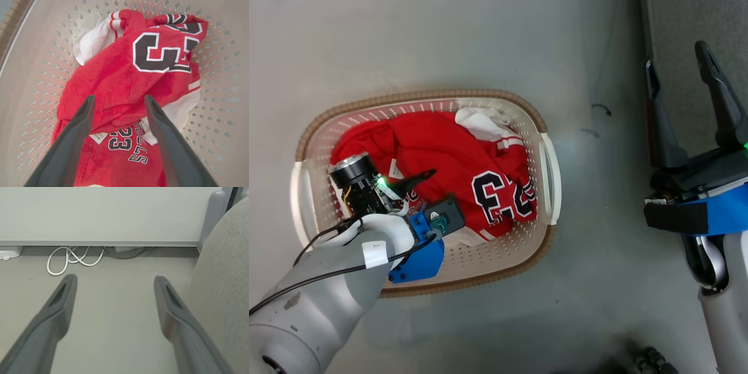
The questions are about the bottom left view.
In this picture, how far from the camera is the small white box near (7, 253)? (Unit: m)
About 0.717 m
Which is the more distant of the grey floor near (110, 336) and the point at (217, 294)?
The grey floor near (110, 336)
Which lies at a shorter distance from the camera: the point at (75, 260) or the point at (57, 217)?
The point at (57, 217)
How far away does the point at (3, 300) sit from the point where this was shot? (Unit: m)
About 0.580 m
